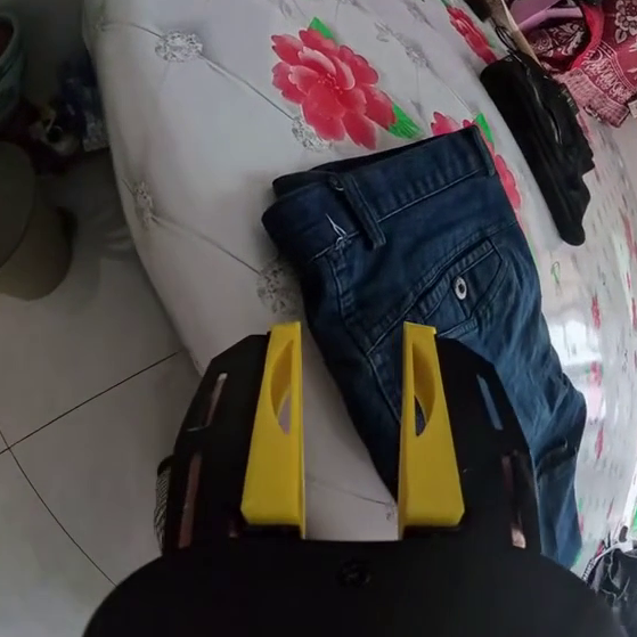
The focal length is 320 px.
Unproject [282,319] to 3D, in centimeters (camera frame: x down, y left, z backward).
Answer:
(0.1, 2.4, -20.8)

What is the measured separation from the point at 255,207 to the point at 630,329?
4.615ft

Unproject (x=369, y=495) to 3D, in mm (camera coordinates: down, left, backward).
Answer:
(139, -37, -228)

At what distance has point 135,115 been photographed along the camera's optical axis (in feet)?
0.613

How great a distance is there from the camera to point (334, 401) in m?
0.220

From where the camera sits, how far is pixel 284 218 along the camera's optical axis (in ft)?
0.604

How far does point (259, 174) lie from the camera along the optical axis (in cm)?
20.9

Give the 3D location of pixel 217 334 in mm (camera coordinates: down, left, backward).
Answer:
(10, 66, -205)

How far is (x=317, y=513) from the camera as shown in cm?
21.6

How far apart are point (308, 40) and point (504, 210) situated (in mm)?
263

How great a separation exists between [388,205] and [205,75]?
0.170m

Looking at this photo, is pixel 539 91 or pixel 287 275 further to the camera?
pixel 539 91

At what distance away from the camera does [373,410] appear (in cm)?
18.8

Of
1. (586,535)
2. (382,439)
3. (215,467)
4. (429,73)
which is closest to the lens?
(215,467)

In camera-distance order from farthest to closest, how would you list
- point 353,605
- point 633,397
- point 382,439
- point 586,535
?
point 633,397 > point 586,535 > point 382,439 > point 353,605

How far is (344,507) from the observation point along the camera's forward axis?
0.222 metres

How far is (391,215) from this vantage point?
0.222 meters

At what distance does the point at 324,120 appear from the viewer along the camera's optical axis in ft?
0.790

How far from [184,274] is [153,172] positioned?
2.93 inches

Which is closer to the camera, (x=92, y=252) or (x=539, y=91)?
(x=539, y=91)

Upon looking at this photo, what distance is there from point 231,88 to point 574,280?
672 mm

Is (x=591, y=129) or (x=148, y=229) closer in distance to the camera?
(x=148, y=229)

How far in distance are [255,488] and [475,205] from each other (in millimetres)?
300
